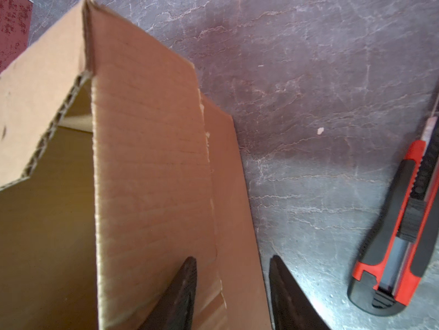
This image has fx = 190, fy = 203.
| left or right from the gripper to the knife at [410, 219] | right |
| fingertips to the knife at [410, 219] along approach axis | 5 centimetres |
